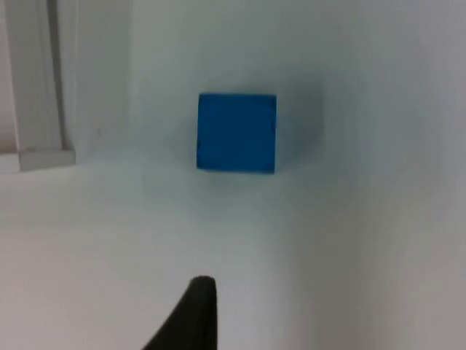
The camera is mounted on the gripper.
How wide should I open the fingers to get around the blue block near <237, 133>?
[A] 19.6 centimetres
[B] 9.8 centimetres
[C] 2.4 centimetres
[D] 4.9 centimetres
[D]
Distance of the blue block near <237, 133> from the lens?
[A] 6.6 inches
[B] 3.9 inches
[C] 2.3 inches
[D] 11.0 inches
[D]
